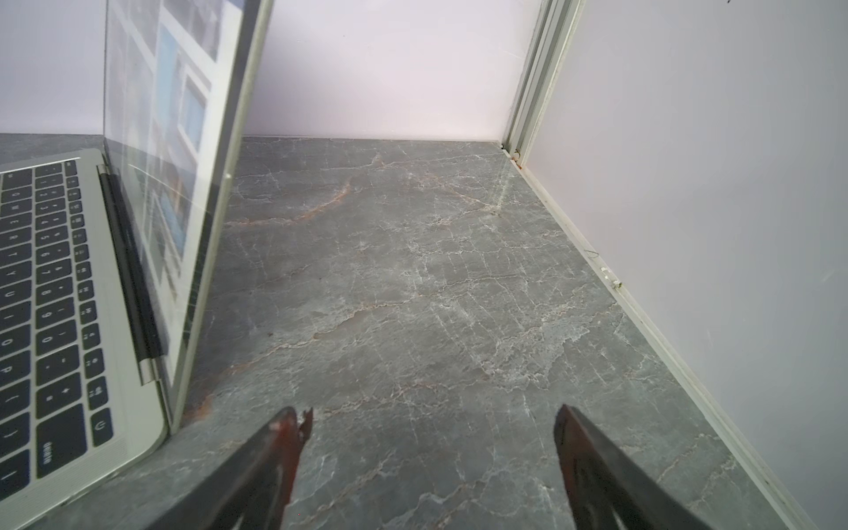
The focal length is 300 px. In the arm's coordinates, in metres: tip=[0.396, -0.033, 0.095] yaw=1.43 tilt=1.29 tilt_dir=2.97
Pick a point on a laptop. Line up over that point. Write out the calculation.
Laptop: at (113, 217)
Where the gripper would land: (412, 490)
Error right in the image ~ -0.238 m
Error up in the image ~ 0.150 m
Image right, in the arm's axes = (cos(yaw), sin(yaw)) = (cos(1.43), sin(1.43)) = (0.140, 0.990)
Image up, in the arm's axes = (-sin(yaw), cos(yaw)) = (-0.990, 0.140)
Move = error right * image right + error up * image up = -0.238 * (0.140, 0.990) + 0.150 * (-0.990, 0.140) = (-0.182, -0.215) m
Target = tip + move = (0.396, -0.033) + (-0.182, -0.215) = (0.214, -0.248) m
Length of the move = sqrt((-0.182)**2 + (-0.215)**2) = 0.282 m
Lined up already (within 0.02 m)? 0.282 >= 0.02, so no
